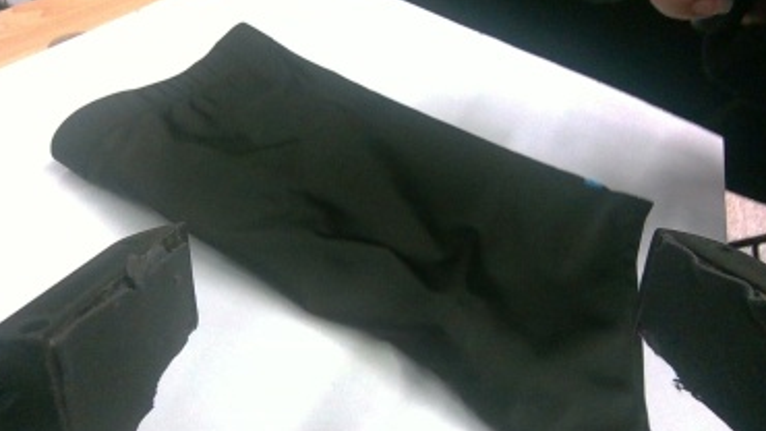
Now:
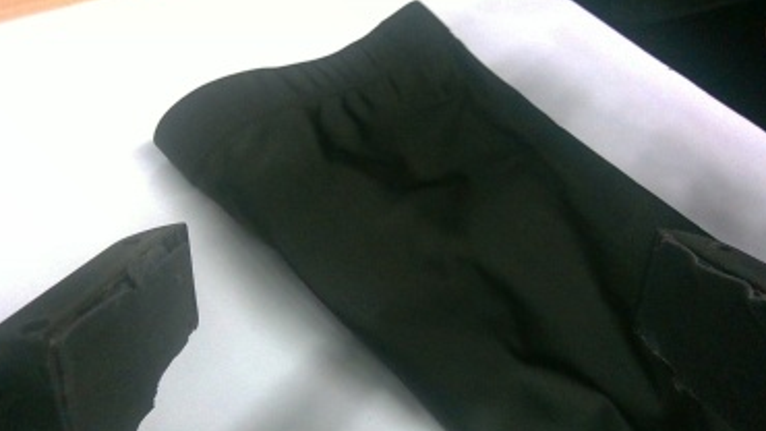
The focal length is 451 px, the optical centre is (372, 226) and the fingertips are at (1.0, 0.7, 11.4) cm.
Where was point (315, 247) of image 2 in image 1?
[181, 201]
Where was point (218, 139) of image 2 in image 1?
[94, 143]
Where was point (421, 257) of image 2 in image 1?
[261, 194]
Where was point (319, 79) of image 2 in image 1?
[169, 91]
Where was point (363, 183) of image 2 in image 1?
[212, 155]
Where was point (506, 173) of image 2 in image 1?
[326, 130]
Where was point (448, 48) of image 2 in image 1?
[273, 52]
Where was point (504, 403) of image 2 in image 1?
[315, 268]
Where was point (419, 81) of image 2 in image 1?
[252, 80]
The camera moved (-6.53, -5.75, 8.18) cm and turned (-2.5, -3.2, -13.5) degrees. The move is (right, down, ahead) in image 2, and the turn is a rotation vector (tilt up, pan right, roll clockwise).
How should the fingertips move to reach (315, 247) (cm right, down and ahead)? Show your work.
Same point in image 1: (181, 201)
Lens distortion: small
With the camera's turn undone = (181, 201) rotated by (2.5, 3.2, 13.5) degrees = (222, 142)
Disparity in y = 142 − 247 = -105 px
Pixels from centre = 142 − 226 = -84 px
Depth = (focal length × move down − pixels from centre × move ahead) / disparity = (451 × (-5.75) − (-84) × 8.18) / (-105) = (-2593.25 − (-687.12)) / (-105) = -1906.13 / (-105) = 18.2 cm
Right of the camera = (x − centre x) × depth / focal length = (315 − 372) × 18.2 / 451 = -2.3 cm
Down from the camera = (y − centre y) × depth / focal length = (247 − 226) × 18.2 / 451 = 0.8 cm
From the fingertips = (right, down, depth) − fingertips = (-2.3, 0.8, 18.2) − (1.0, 0.7, 11.4) = (-3.3, 0.1, 6.8) cm
Between the fingers? no
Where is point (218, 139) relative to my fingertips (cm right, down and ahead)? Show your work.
Same point in image 1: (94, 143)
Lens distortion: small
With the camera's turn undone = (94, 143) rotated by (2.5, 3.2, 13.5) degrees = (153, 67)
Disparity in y = 67 − 139 = -72 px
Pixels from centre = 67 − 226 = -159 px
Depth = (focal length × move down − pixels from centre × move ahead) / disparity = (451 × (-5.75) − (-159) × 8.18) / (-72) = (-2593.25 − (-1300.62)) / (-72) = -1292.63 / (-72) = 18.0 cm
Right of the camera = (x − centre x) × depth / focal length = (218 − 372) × 18.0 / 451 = -6.1 cm
Down from the camera = (y − centre y) × depth / focal length = (139 − 226) × 18.0 / 451 = -3.5 cm
From the fingertips = (right, down, depth) − fingertips = (-6.1, -3.5, 18.0) − (1.0, 0.7, 11.4) = (-7.1, -4.2, 6.6) cm
Between the fingers? no
